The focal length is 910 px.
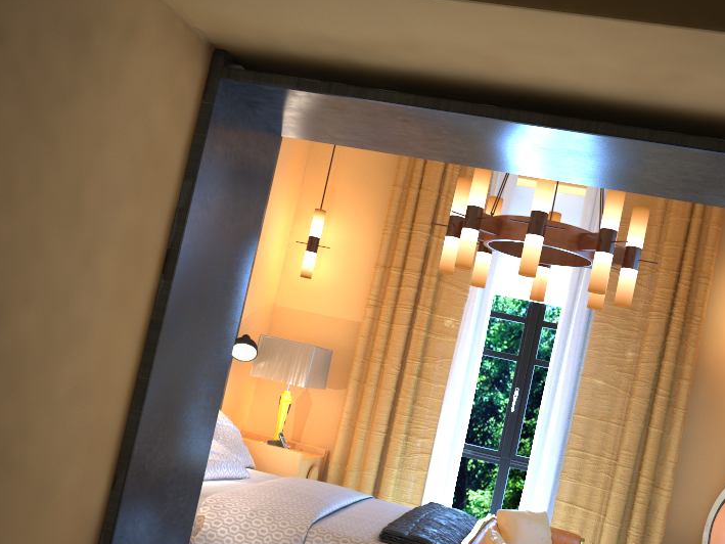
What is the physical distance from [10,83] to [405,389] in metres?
4.91

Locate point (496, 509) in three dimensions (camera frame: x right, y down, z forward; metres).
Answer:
(1.02, 1.81, 6.77)

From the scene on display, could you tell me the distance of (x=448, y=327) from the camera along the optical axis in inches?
262

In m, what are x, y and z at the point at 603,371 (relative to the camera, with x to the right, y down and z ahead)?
(1.72, 0.71, 6.35)

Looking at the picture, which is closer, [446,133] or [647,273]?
[446,133]

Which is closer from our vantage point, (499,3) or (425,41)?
(499,3)

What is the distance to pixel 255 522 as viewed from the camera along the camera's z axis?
441 cm

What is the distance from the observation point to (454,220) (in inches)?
195

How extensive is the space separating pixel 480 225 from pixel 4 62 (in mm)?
2983

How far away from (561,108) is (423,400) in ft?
13.9

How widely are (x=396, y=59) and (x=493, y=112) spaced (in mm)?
311

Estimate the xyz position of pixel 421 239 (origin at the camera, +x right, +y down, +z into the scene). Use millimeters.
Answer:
(442, -238, 6747)

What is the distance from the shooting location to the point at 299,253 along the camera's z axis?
7188 mm

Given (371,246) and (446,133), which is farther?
(371,246)

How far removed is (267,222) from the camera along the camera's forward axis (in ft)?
22.2

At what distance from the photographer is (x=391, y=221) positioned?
6849 millimetres

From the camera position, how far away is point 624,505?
6.11 meters

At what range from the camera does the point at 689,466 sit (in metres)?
6.25

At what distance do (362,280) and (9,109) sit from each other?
5.11 meters

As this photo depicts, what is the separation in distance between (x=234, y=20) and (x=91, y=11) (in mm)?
457

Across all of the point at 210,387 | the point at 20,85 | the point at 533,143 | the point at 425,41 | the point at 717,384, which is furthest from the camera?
the point at 717,384

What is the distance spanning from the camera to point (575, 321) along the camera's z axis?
644 cm

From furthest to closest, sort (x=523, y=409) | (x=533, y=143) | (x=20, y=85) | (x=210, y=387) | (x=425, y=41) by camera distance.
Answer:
(x=523, y=409)
(x=210, y=387)
(x=533, y=143)
(x=425, y=41)
(x=20, y=85)
